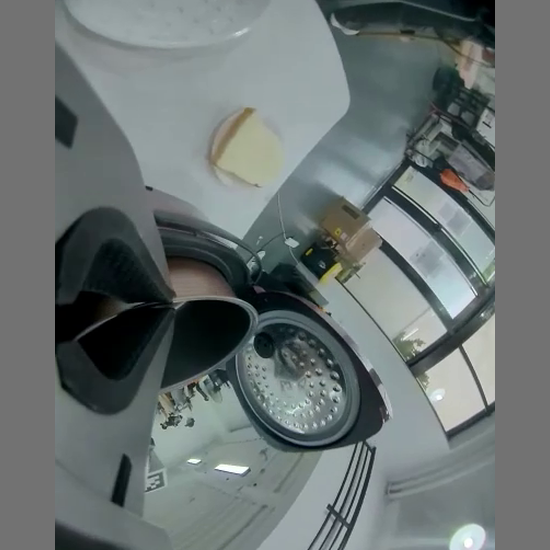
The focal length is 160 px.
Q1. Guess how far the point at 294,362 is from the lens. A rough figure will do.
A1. Estimated at 0.2 metres.

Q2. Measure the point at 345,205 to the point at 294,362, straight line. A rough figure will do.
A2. Roughly 2.3 metres.

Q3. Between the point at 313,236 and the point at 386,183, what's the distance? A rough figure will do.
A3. Close to 1.7 metres.

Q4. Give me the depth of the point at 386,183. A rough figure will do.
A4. The depth is 2.5 metres.

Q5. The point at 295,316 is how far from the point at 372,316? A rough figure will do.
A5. It's about 2.9 metres.

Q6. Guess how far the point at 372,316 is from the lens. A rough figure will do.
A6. Somewhere near 2.6 metres.

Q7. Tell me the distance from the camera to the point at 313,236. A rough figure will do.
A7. Somewhere near 2.4 metres.

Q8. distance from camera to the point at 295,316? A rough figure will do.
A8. I'd say 0.2 metres.

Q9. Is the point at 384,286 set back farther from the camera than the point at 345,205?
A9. yes

